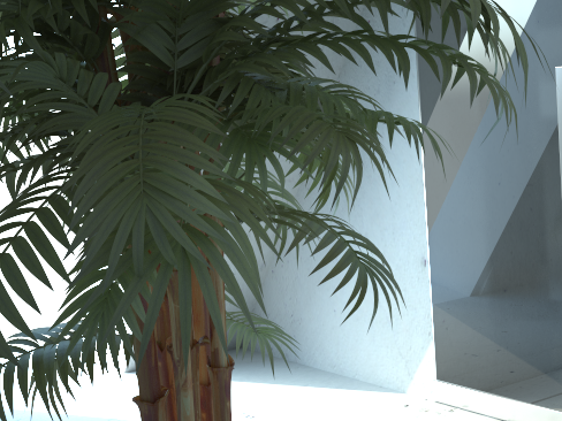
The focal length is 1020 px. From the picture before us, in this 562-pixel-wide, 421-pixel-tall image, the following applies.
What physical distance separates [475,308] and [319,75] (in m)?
0.81

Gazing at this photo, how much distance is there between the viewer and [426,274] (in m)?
2.72

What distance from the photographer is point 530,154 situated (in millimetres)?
2363

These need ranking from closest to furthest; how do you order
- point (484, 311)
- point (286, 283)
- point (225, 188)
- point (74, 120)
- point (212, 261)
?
1. point (212, 261)
2. point (225, 188)
3. point (74, 120)
4. point (484, 311)
5. point (286, 283)

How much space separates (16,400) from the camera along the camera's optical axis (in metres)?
3.12

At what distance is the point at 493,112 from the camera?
2.45 m

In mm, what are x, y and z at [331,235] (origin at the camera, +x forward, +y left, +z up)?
(1482, -73, -36)

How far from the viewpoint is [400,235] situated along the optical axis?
280cm

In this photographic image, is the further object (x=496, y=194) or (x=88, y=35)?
(x=496, y=194)

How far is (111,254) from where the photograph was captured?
0.84 m

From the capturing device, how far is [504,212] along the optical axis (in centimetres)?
245

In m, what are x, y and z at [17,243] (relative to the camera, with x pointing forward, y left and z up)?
(1.11, 0.28, -0.03)

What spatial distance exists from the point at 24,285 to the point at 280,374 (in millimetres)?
2175

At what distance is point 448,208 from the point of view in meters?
2.62

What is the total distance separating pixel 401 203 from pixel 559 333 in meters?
0.62

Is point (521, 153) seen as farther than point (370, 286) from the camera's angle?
No

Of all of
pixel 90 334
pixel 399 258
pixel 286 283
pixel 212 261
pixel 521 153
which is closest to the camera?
pixel 212 261

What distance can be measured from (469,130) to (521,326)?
0.50 metres

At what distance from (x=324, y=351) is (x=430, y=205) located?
2.34ft

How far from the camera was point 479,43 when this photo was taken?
246 centimetres

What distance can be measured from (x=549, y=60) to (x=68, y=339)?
141cm

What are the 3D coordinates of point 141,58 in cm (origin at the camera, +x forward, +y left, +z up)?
(124, 17, 18)
